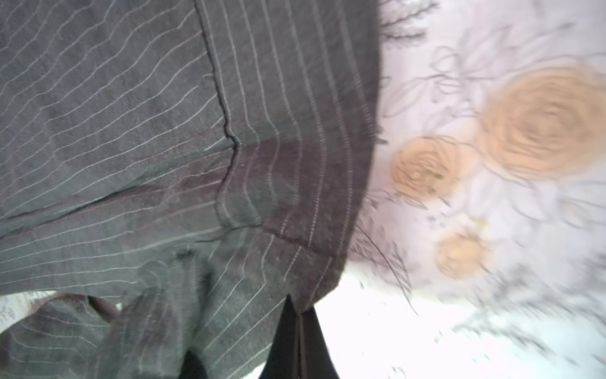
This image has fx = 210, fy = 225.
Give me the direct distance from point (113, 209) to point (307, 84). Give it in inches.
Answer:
Close to 6.6 inches.
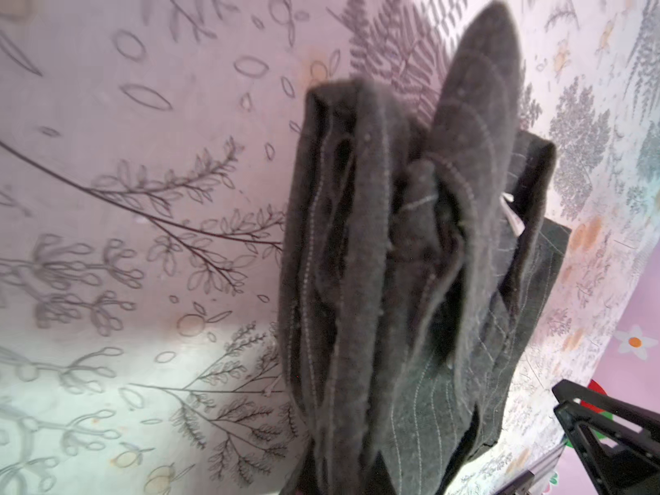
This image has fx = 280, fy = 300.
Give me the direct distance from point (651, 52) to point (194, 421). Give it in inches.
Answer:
Close to 17.1 inches.
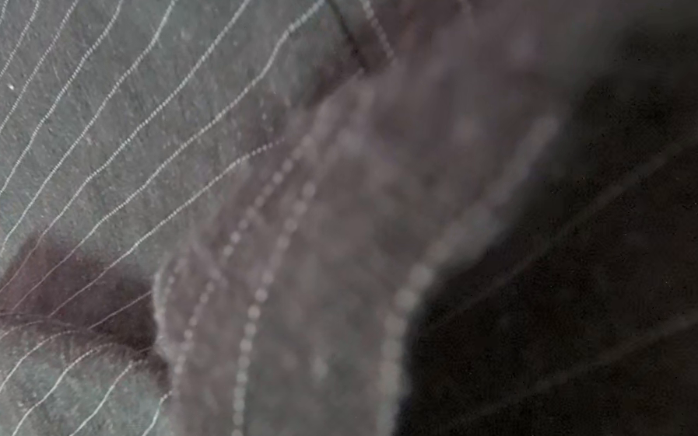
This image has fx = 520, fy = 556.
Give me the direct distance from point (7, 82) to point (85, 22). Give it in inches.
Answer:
Close to 2.1 inches.
